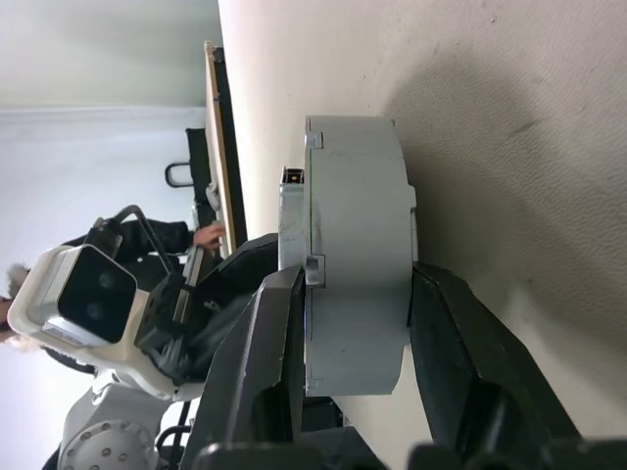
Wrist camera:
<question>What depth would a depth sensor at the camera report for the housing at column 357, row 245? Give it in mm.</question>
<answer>88 mm.</answer>
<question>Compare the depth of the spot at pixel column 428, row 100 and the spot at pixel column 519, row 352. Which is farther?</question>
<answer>My answer is the spot at pixel column 428, row 100.</answer>
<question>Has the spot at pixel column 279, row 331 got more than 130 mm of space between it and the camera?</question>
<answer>Nope.</answer>
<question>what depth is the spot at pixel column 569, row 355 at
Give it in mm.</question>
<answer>Its depth is about 84 mm.</answer>
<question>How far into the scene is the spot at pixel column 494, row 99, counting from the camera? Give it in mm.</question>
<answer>I'd say 93 mm.</answer>
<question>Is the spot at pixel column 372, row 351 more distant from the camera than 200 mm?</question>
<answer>Nope.</answer>
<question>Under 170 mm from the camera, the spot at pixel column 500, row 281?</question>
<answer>Yep.</answer>
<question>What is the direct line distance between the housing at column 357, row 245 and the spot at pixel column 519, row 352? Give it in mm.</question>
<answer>Around 38 mm, point to point.</answer>
